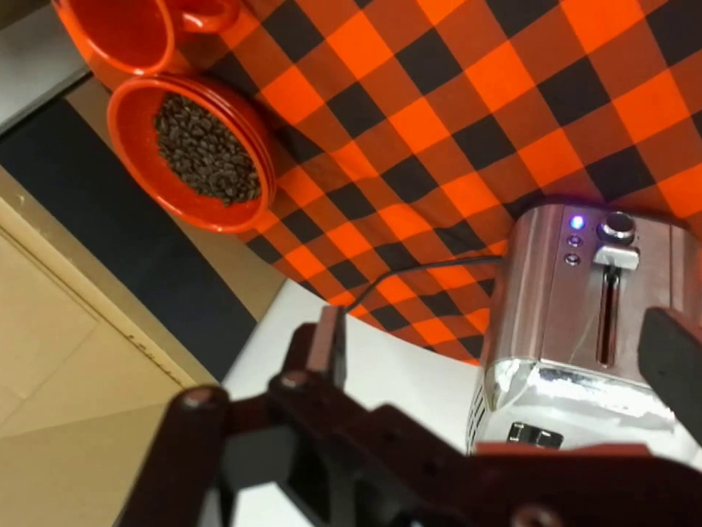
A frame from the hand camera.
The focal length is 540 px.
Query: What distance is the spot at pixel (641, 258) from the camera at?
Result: ~0.377 m
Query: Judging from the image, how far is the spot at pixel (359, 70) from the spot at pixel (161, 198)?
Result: ~0.243 m
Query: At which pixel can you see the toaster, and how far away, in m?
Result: (567, 315), 0.356 m
